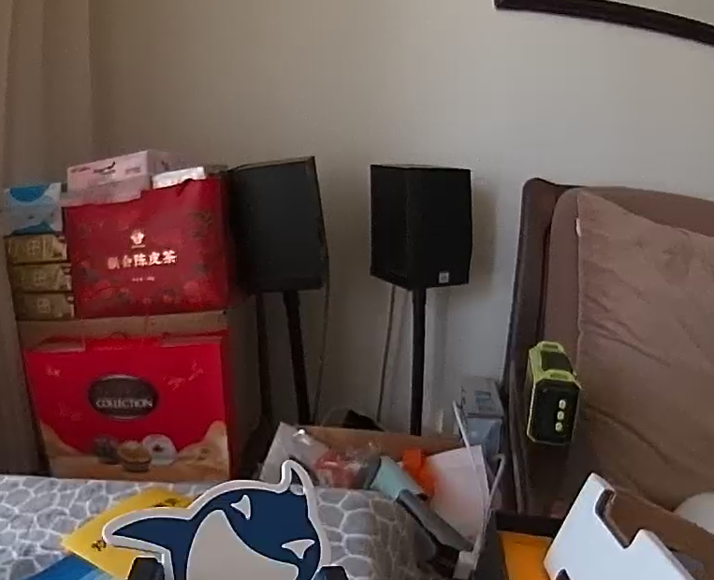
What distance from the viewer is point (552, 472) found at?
59.2 centimetres

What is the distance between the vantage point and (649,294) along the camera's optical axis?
34.97 inches

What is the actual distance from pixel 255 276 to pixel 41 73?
1.996 feet

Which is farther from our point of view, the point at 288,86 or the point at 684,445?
the point at 288,86

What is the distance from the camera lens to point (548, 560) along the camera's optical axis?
297mm

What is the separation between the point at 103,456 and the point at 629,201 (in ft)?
3.40

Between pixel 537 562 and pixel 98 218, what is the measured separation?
2.687 feet

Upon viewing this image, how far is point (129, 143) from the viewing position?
1.23 meters

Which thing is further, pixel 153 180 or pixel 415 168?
pixel 415 168

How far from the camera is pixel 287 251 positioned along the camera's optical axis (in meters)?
0.96

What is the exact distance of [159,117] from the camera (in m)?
1.22

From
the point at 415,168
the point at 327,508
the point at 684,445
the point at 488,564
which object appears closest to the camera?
the point at 488,564

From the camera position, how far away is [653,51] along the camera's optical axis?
1.09 metres

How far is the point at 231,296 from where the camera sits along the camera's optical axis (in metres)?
0.92

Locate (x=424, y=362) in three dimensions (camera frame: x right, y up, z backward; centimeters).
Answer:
(14.9, -15.5, -126.1)

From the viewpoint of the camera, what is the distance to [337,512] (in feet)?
1.53

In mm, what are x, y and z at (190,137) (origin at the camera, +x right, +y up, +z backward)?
(-351, 353, -1222)

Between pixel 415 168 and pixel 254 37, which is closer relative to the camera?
pixel 415 168

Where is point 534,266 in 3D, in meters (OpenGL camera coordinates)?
(0.361, 0.061, -1.137)

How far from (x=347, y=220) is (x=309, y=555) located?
1.13 meters

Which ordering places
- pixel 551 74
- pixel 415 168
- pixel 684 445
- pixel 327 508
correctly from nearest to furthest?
pixel 327 508 → pixel 684 445 → pixel 415 168 → pixel 551 74

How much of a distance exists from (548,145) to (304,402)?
2.445ft

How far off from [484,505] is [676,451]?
333 mm
